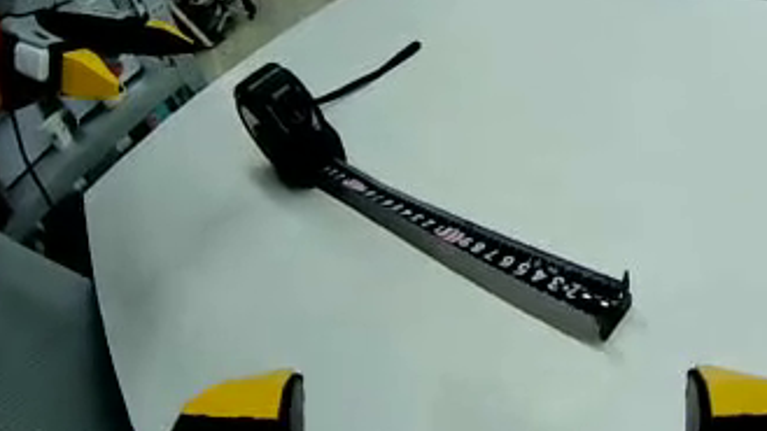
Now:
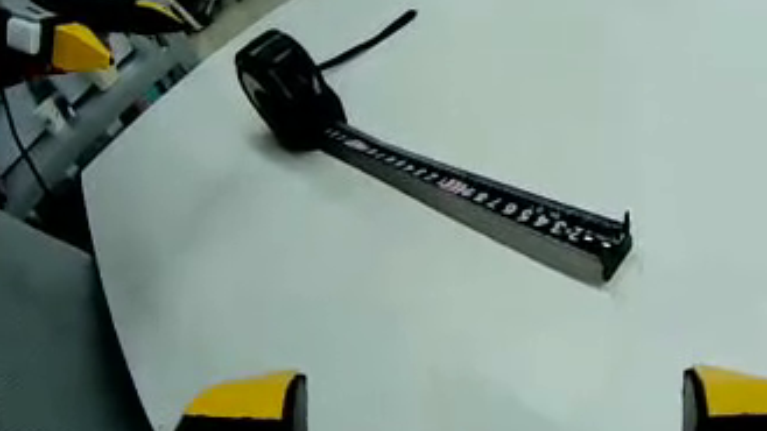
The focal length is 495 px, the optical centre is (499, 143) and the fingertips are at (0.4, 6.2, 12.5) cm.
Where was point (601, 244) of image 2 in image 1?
[599, 303]
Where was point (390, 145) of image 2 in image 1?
[388, 187]
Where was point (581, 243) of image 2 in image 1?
[579, 301]
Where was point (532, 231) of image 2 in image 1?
[529, 287]
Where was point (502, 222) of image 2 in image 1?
[499, 275]
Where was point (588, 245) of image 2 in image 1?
[586, 304]
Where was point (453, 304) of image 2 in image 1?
[447, 355]
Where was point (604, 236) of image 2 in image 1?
[603, 295]
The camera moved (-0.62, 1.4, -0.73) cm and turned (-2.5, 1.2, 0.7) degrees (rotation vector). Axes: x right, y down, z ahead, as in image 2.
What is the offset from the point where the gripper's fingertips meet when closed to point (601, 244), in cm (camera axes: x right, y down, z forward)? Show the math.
Same point in image 1: (599, 303)
Lens distortion: too large to triangulate
Depth ~ 21.3 cm
Right of the camera ~ 4.5 cm
Down from the camera ~ 4.5 cm
From the fingertips = (right, down, depth) - fingertips = (4.5, 4.5, 21.3) - (0.4, 6.2, 12.5) = (4.1, -1.7, 8.8) cm
Would the fingertips close on that exact spot? no
